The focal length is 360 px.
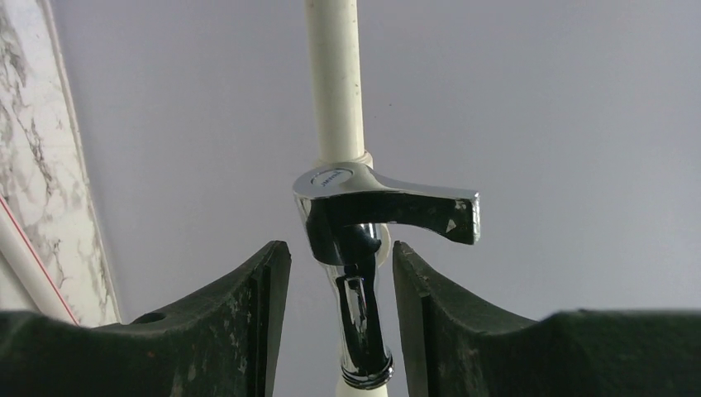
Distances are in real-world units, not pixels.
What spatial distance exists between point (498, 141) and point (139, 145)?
0.587 m

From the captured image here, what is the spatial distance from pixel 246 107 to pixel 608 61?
1.955 feet

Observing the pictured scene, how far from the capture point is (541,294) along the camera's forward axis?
65.5 cm

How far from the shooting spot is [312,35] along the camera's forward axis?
16.3cm

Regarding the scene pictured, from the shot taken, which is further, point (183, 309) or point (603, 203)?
point (603, 203)

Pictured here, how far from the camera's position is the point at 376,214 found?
115 millimetres

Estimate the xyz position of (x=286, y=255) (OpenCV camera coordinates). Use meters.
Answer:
(-0.026, 0.022, 0.142)

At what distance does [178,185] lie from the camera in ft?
1.916

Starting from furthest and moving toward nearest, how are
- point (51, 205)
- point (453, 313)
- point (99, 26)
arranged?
1. point (99, 26)
2. point (51, 205)
3. point (453, 313)

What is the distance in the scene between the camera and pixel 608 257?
64.3 cm

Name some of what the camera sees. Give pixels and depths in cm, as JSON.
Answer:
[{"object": "shiny chrome lever-handled faucet", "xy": [355, 248], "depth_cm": 12.4}]

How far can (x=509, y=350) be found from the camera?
42 mm

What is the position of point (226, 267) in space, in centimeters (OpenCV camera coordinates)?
(-21.5, 11.5, 61.2)

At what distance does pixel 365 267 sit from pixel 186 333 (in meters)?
0.076

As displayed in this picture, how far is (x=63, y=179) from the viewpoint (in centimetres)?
50.5

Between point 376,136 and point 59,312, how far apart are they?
0.509 m

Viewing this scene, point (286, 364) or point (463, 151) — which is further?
point (286, 364)

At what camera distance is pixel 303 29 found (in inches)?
21.95
